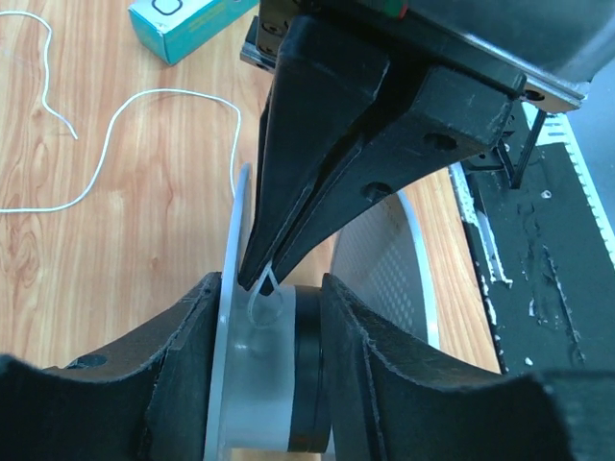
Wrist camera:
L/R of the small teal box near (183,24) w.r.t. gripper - Left.
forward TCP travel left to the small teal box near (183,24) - 0.302 m.
